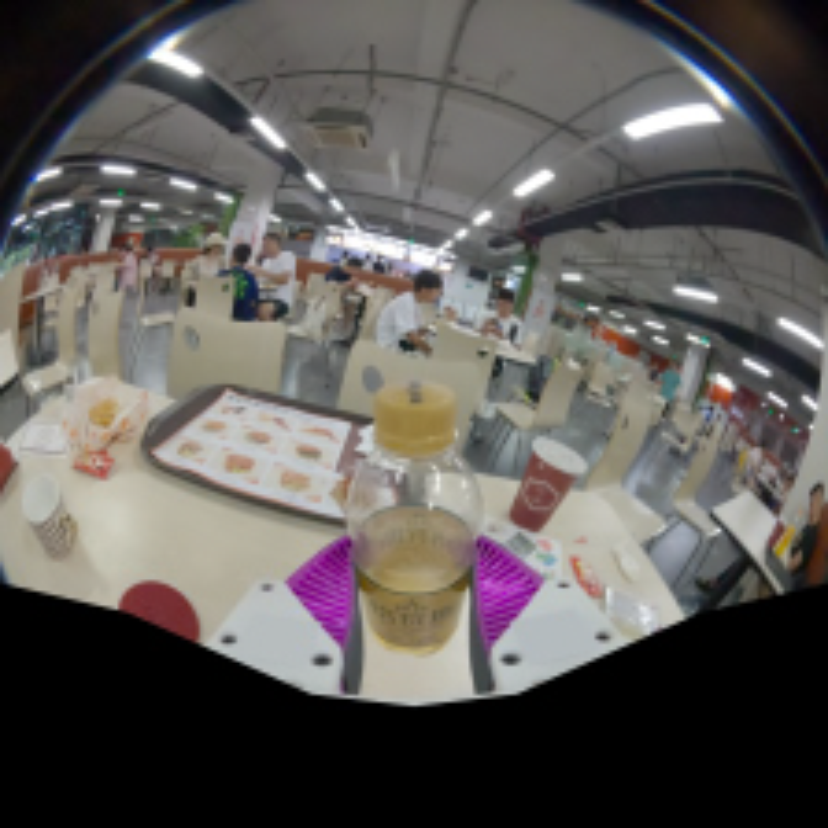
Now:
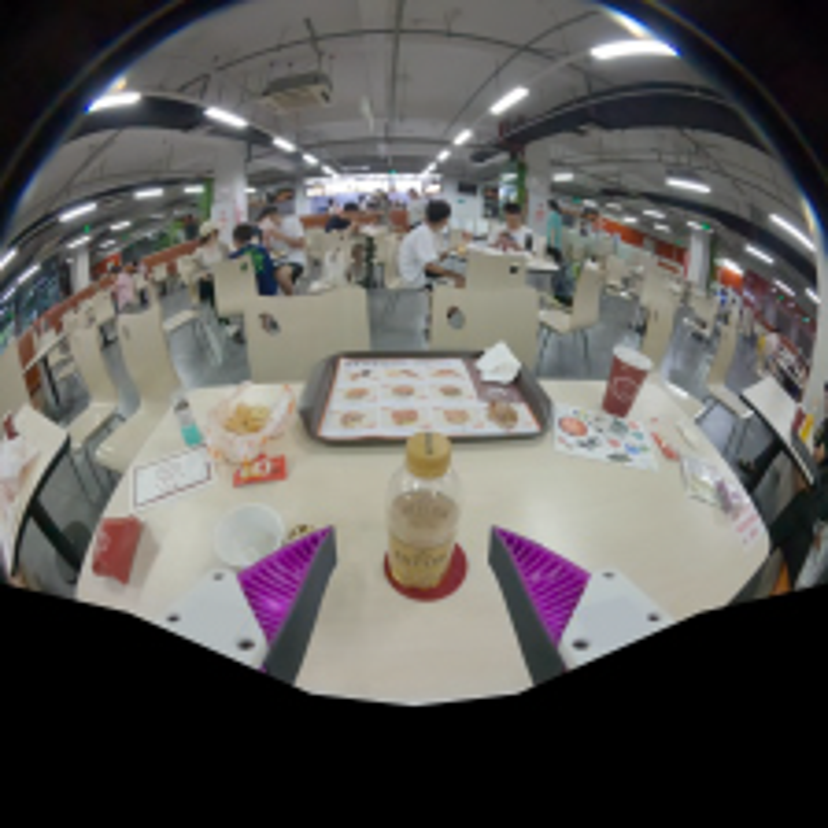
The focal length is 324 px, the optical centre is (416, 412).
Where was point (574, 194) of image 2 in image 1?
[580, 297]
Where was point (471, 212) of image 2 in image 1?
[476, 299]
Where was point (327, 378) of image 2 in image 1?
[199, 403]
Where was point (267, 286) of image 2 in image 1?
[242, 313]
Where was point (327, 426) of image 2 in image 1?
[164, 448]
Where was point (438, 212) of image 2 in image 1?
[426, 282]
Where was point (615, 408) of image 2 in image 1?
[524, 519]
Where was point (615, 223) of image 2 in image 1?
[614, 332]
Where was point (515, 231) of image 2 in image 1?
[503, 319]
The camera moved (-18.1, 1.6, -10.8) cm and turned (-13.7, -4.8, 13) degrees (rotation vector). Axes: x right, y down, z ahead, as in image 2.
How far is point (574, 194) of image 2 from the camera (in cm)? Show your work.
Match in image 1: (580, 297)
Lens distortion: too large to triangulate
Depth by eye ~ 566.7 cm
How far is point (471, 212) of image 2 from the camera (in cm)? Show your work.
Match in image 1: (476, 299)
Lens distortion: too large to triangulate
Depth by eye ~ 654.1 cm
